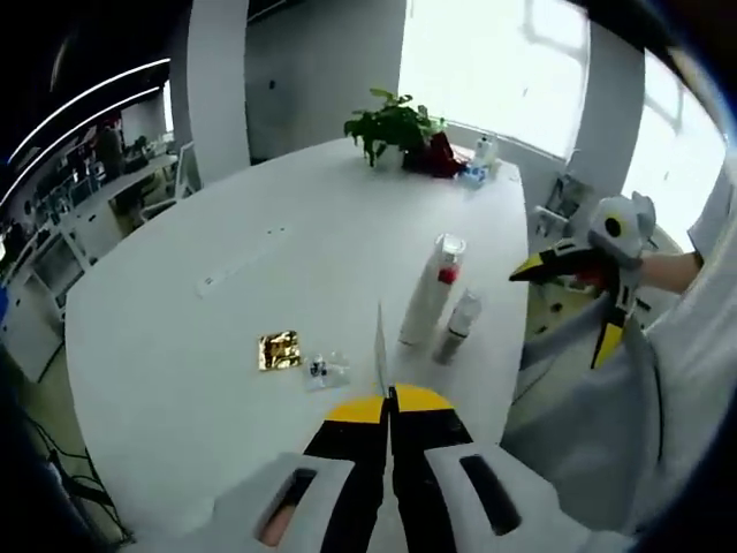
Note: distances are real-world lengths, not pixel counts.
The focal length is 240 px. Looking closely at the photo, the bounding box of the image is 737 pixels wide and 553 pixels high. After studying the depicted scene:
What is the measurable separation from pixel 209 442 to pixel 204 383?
97mm

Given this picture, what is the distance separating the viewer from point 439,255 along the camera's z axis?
0.827 feet

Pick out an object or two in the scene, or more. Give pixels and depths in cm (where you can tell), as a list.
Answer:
- white table (207, 230): 57.4 cm
- gold packet (276, 349): 34.3 cm
- thin sachet (379, 341)
- small clear packet (324, 370)
- small bottle (460, 326): 28.3 cm
- red collar (433, 157): 95.8 cm

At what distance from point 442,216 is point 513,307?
0.365m

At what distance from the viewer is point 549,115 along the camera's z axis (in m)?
1.408

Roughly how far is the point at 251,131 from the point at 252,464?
3.936 meters

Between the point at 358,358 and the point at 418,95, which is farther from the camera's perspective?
the point at 418,95

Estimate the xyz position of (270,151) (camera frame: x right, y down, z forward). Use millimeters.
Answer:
(-1495, -1803, 2965)

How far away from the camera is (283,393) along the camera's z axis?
0.294 m

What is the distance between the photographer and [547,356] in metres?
0.319

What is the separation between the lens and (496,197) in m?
0.894

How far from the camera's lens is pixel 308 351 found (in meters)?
0.348

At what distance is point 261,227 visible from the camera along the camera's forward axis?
0.591 metres

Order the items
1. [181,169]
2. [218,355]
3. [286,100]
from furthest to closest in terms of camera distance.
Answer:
[286,100] > [181,169] > [218,355]

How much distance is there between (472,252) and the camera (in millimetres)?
571

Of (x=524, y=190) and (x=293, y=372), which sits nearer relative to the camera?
(x=293, y=372)

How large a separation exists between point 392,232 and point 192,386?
0.545 m

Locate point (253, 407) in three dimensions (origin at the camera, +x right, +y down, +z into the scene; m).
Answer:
(-0.164, 0.178, 0.270)
